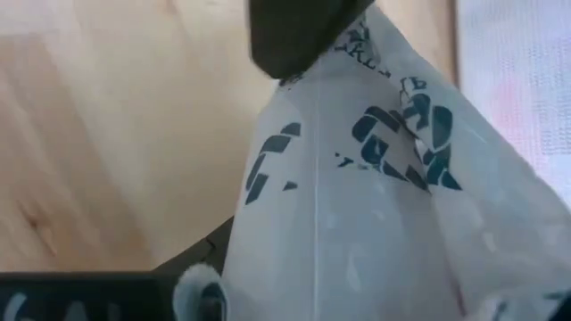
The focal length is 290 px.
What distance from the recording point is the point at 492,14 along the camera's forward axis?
1.031 feet

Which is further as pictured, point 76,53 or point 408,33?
point 408,33

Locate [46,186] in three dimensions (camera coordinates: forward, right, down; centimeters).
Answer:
(9.6, -8.0, 0.8)

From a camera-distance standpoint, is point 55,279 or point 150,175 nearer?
point 55,279

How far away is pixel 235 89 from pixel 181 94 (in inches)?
1.08

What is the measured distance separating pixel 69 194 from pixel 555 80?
392 millimetres

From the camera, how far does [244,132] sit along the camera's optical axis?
145mm

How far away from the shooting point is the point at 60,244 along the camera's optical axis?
96 millimetres

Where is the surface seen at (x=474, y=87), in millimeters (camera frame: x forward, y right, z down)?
(325, 213, -84)

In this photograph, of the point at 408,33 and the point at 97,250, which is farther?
the point at 408,33

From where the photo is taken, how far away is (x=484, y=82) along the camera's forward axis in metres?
0.323

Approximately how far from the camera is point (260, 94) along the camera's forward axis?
153mm

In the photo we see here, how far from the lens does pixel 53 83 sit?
101 millimetres

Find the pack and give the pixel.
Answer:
(375,213)

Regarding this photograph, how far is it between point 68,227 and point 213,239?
0.061 meters

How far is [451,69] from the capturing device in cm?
29.4

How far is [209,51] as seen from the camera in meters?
0.137

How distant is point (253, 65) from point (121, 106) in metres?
0.068
